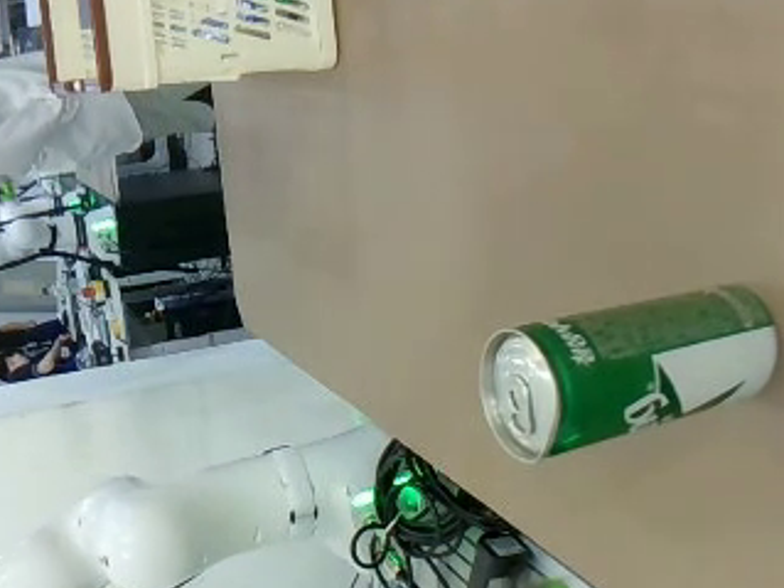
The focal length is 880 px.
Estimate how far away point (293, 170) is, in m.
0.876
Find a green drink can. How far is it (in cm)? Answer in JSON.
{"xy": [573, 382], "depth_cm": 31.2}
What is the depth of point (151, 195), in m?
3.172
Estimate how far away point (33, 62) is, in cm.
184.1
